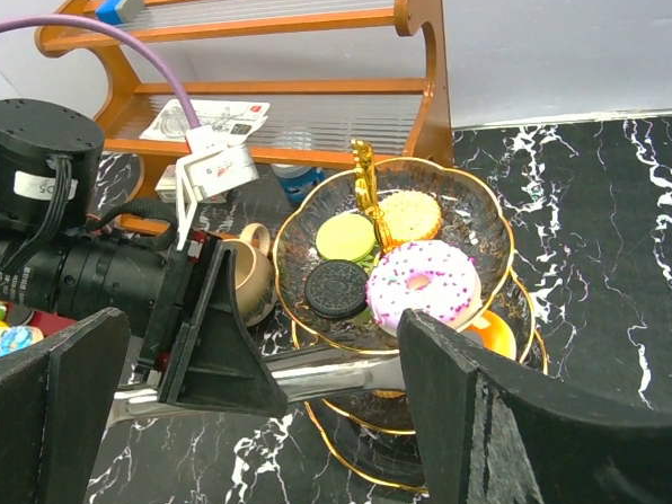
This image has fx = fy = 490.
The estimated distance from the surface at (516, 20) to the surface at (254, 357) is 55.0 cm.
Looking through the camera, the surface at (430, 279) is about 29.9 cm away.
From where the picture was taken, the surface at (42, 222) is about 24.2 cm away.
In this image, the depth of the surface at (254, 357) is roughly 30.0 cm.
Between the surface at (516, 20) and the surface at (487, 386), the nearer to the camera turns out to be the surface at (487, 386).
